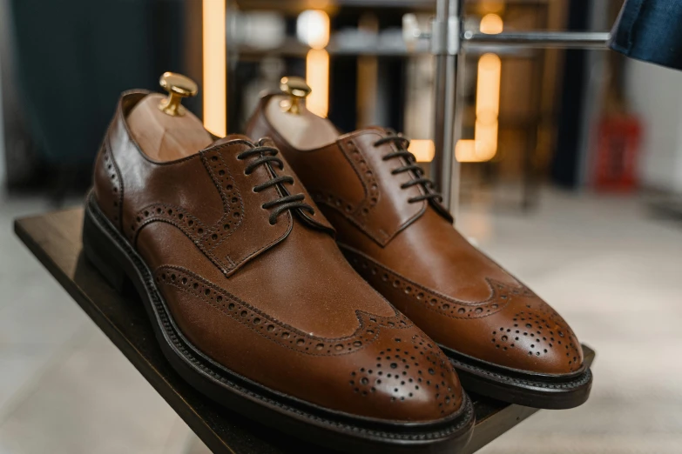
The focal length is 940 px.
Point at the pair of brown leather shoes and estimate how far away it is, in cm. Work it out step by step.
Position in the image: (302, 289)
Edge pixels: (97, 160), (577, 403)
Span in pixels = √((577 - 97)² + (403 - 160)²) = 538 px
Actual span ≈ 31.8 cm
Depth = focal length × actual span / span in pixels = 940 × 31.8 / 538 = 55.6 cm
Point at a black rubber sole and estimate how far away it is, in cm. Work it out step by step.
Position in the image: (253, 392)
Edge pixels: (83, 246), (451, 452)
Span in pixels = √((451 - 83)² + (452 - 246)²) = 422 px
Actual span ≈ 22.6 cm
Depth = focal length × actual span / span in pixels = 940 × 22.6 / 422 = 50.3 cm
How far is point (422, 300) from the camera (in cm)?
57.3
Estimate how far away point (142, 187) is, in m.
0.605
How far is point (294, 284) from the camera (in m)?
0.529
